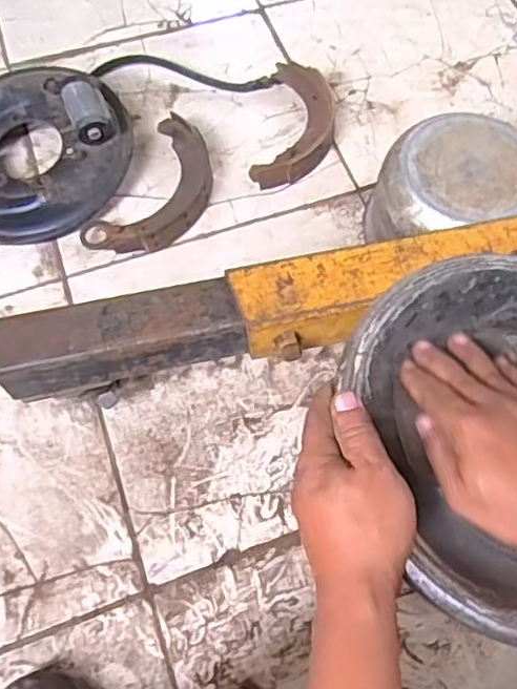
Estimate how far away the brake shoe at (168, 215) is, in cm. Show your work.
Opposite edges: (185, 119), (90, 249)
Physical span across the view ≈ 21.6 cm
Span in the image = √((185 - 90)² + (249 - 119)²) = 161 px
Focal length ≈ 670 px
Distance = focal length × physical span / span in the image = 670 × 21.6 / 161 = 89.9 cm
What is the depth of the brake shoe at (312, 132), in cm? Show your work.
Opposite edges: (300, 64), (269, 189)
Physical span across the view ≈ 18.4 cm
Span in the image = √((300 - 269)² + (189 - 64)²) = 129 px
Distance = focal length × physical span / span in the image = 670 × 18.4 / 129 = 95.6 cm
